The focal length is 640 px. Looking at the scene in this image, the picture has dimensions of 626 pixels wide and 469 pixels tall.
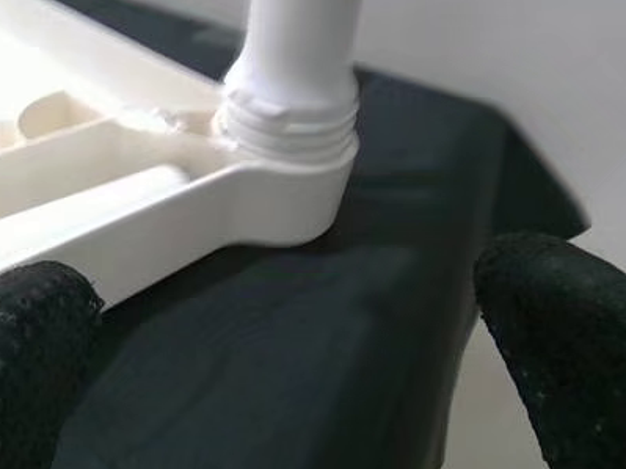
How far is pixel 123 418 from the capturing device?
0.670 feet

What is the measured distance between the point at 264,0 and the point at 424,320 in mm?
154

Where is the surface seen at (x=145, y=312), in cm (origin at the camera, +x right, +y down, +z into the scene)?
(-6.6, 3.1, 24.5)

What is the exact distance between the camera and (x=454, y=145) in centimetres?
44.2

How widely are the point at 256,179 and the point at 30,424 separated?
20.4cm

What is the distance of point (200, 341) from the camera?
9.45 inches

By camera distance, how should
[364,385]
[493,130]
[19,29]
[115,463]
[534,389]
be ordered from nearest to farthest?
[534,389] → [115,463] → [364,385] → [19,29] → [493,130]

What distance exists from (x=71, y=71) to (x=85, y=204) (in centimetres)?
17.2

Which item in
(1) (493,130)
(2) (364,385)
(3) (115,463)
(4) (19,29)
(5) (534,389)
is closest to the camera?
(5) (534,389)

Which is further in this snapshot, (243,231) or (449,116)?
(449,116)

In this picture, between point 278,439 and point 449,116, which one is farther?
point 449,116

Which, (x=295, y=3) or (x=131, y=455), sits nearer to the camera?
(x=131, y=455)

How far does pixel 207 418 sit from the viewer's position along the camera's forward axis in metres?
0.21

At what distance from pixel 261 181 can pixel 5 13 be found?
246mm

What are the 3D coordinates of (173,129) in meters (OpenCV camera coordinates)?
(-0.060, -0.045, 0.269)

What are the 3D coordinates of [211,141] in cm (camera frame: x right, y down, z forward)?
(-4.5, -4.0, 27.3)

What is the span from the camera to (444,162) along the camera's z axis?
1.370 ft

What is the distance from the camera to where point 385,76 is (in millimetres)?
527

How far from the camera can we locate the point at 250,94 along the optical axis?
28.3 cm

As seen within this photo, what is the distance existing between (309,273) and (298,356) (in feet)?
0.17

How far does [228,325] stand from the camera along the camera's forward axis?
0.25 meters

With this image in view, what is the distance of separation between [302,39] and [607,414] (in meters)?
0.23

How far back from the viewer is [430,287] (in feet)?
0.97
